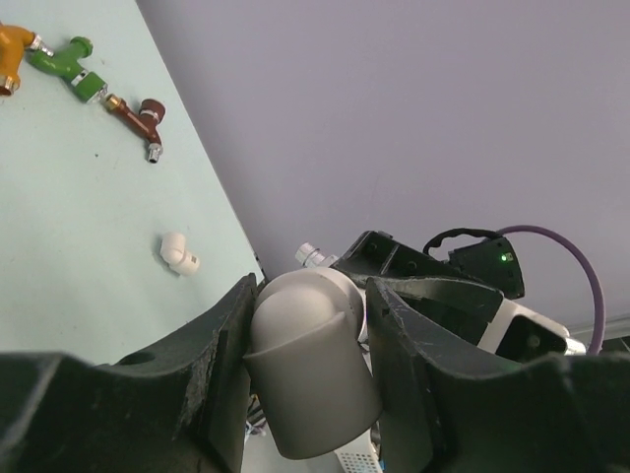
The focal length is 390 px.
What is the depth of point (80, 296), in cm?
44.4
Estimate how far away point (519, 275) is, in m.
0.32
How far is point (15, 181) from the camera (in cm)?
41.5
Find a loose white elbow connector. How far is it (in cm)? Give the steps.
Location: (179, 252)
Endpoints: (164, 234), (191, 274)
Span in the image = √((191 - 164)² + (274 - 234)²) = 48 px
Real span ≈ 7.3 cm
Distance = focal length × real span / span in the image = 390 × 7.3 / 48 = 59.3 cm
